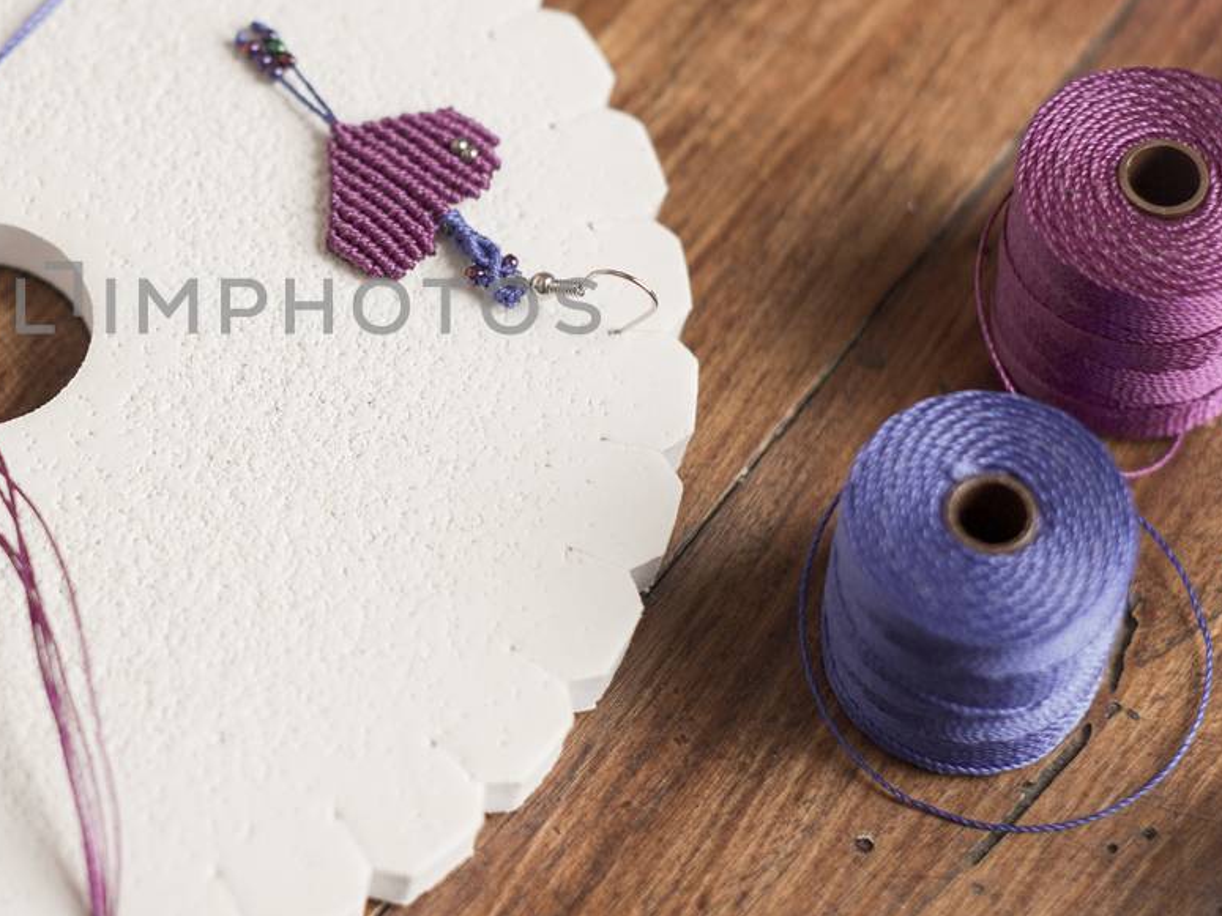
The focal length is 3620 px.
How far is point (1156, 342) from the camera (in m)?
0.369
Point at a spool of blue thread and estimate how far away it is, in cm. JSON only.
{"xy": [979, 588], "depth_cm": 34.4}
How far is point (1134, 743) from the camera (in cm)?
37.1
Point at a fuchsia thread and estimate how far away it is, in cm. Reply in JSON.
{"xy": [1139, 265], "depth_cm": 36.4}
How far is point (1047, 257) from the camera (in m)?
0.370
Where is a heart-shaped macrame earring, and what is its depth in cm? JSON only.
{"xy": [415, 189], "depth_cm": 39.2}
